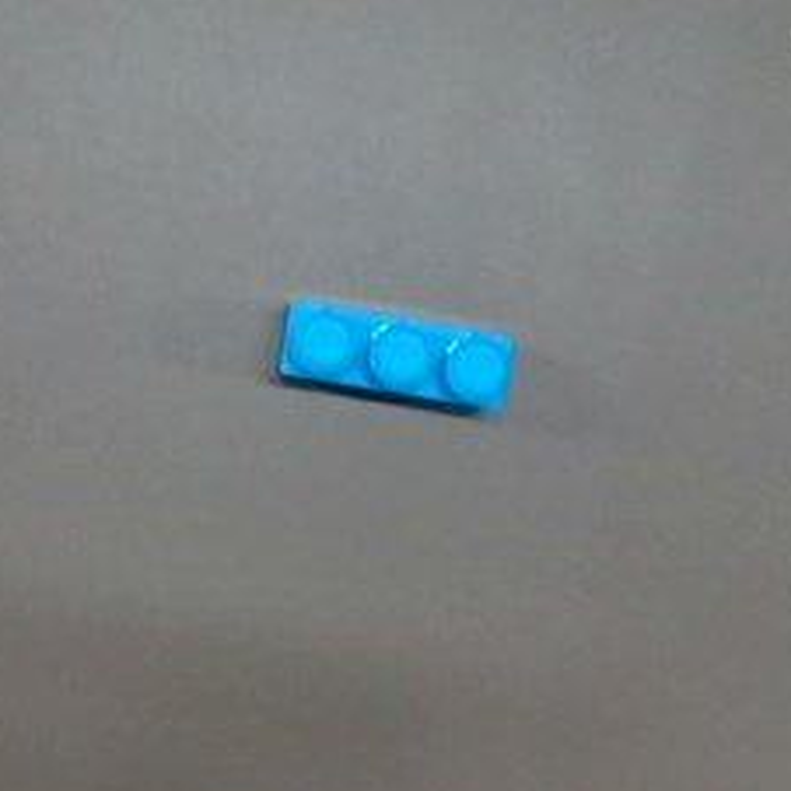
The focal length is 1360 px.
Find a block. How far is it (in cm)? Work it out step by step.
Location: (407, 358)
Edge pixels: (286, 336), (513, 376)
Apparent size = sqrt((513 - 286)^2 + (376 - 336)^2) = 230 px
Actual size: about 9.5 cm
Depth = focal length * actual size / apparent size = 1360 * 9.5 / 230 = 56.2 cm
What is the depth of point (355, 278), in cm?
59.9
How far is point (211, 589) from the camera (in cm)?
61.5
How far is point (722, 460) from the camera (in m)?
0.61
